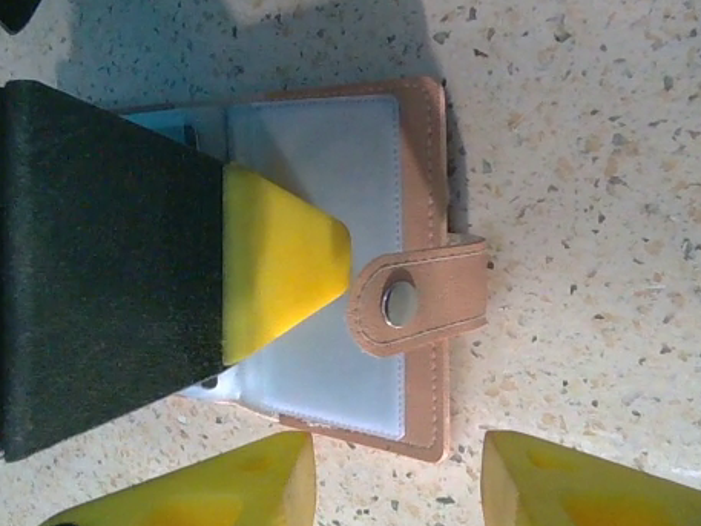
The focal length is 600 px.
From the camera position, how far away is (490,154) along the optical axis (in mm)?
152

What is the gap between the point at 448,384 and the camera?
0.542 ft

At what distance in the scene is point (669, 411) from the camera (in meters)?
0.14

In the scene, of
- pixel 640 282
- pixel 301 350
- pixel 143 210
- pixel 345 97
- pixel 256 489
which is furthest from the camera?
pixel 301 350

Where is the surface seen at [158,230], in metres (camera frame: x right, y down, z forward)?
(-0.031, -0.005, 0.100)

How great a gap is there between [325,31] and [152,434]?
0.553ft

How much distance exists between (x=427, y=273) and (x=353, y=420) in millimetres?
66

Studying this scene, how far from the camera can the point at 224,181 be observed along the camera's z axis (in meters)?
0.10

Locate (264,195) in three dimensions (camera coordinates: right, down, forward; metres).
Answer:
(-0.015, -0.012, 0.109)

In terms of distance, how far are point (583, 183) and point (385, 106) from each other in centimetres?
5.4

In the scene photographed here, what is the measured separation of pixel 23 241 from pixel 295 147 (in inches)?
3.56

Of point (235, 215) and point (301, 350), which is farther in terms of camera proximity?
point (301, 350)

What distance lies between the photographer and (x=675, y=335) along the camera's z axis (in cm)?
13.5

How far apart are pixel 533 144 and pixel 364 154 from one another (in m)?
0.04

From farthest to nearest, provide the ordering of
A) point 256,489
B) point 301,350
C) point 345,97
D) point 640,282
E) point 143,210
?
point 301,350, point 345,97, point 640,282, point 143,210, point 256,489

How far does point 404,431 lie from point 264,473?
9.7cm

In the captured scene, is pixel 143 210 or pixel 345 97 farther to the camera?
pixel 345 97

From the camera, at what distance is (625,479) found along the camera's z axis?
0.234 ft

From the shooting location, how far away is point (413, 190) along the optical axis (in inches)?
6.12

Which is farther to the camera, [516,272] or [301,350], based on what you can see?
[301,350]

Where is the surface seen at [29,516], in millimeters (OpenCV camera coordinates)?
(-157, 124, 307)

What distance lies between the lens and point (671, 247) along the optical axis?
133 mm

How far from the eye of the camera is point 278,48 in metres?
0.18
